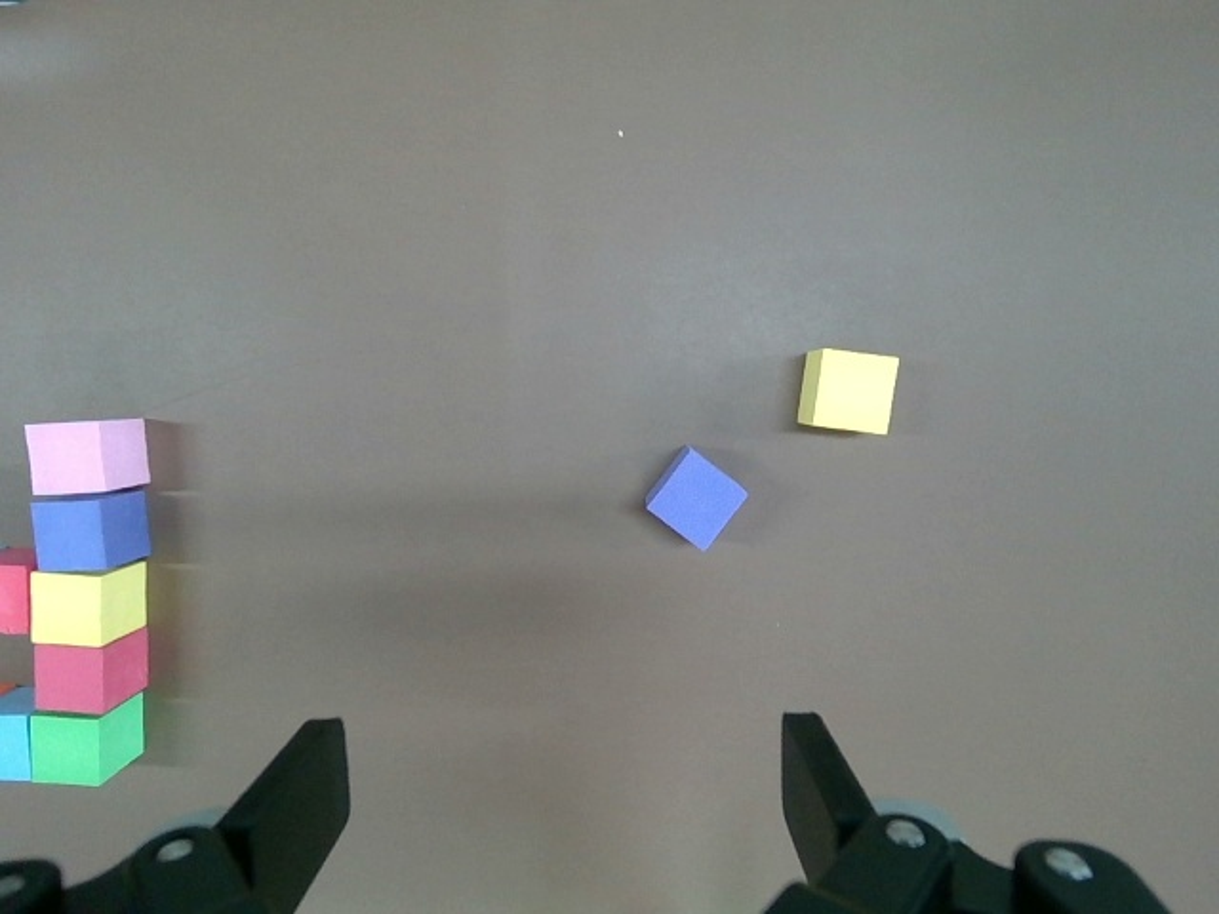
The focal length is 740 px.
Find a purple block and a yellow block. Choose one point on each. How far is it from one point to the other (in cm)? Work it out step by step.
Purple block: at (696, 496), depth ≈ 59.5 cm
Yellow block: at (90, 608), depth ≈ 61.8 cm
Offset in the image plane ≈ 51.9 cm
Depth offset = 61.8 − 59.5 = 2.3 cm
Distance = √(offset in the image plane² + depth offset²) = √(51.9² + 2.3²) = 52.0 cm
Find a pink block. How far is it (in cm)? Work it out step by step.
Pixel: (79, 680)
Edges: (88, 648), (98, 714)
Apparent size = √((98 − 88)² + (714 − 648)²) = 67 px
Actual size ≈ 5.8 cm
Distance = focal length × actual size / apparent size = 740 × 5.8 / 67 = 64.1 cm
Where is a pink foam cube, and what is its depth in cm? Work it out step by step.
Pixel: (19, 562)
Edges: (18, 549), (18, 633)
Apparent size = 633 − 549 = 84 px
Actual size ≈ 7.3 cm
Distance = focal length × actual size / apparent size = 740 × 7.3 / 84 = 64.3 cm
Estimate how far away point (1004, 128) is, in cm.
61.4
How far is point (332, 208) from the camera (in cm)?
64.0
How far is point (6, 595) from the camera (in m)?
0.63
